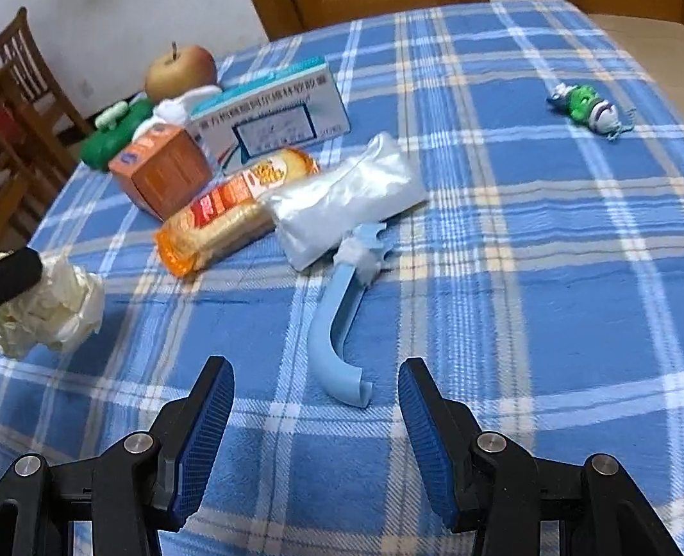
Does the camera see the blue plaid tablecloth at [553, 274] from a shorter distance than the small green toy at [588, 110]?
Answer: Yes.
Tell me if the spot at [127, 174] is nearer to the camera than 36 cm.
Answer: Yes.
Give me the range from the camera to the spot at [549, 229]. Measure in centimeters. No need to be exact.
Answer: Along the camera's viewing axis, the spot at [549, 229] is 16 cm out.
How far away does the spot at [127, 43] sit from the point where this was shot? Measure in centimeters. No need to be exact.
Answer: The z-distance from the camera to the spot at [127, 43] is 148 cm.
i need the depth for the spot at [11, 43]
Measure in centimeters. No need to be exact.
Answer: The range from the camera to the spot at [11, 43] is 109 cm.
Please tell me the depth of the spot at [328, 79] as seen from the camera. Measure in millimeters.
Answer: The spot at [328, 79] has a depth from the camera of 207 mm.
